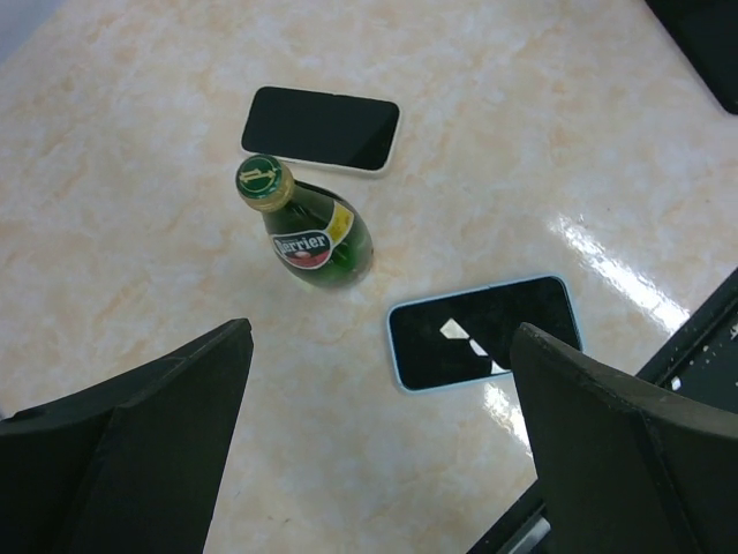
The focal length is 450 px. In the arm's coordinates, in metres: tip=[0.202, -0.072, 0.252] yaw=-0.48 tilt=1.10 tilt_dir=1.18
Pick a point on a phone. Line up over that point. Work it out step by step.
Phone: at (311, 127)
Where the gripper would land: (428, 362)
Error right in the picture ≈ -0.103 m
Error up in the picture ≈ 0.217 m
Picture right, in the arm's axes = (cos(yaw), sin(yaw)) = (cos(-0.48), sin(-0.48)) = (0.887, -0.462)
Picture up, in the arm's axes = (-sin(yaw), cos(yaw)) = (0.462, 0.887)
Move = error right · picture right + error up · picture up = -0.103 · (0.887, -0.462) + 0.217 · (0.462, 0.887) = (0.009, 0.240) m
Target = tip + move = (0.202, -0.072) + (0.009, 0.240) = (0.211, 0.168) m
Length of the move = √(0.009² + 0.240²) = 0.240 m
Lined up to begin with (within 0.02 m)? 0.240 ≥ 0.02, so no
